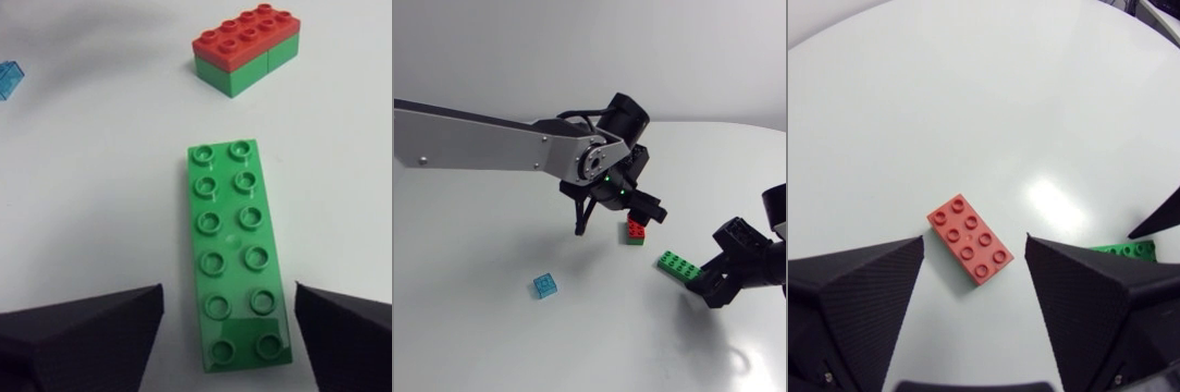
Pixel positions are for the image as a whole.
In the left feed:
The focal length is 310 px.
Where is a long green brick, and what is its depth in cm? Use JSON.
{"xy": [239, 248], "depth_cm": 11.7}
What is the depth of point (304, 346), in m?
0.117
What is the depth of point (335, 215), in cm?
14.1
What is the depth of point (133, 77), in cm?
19.1
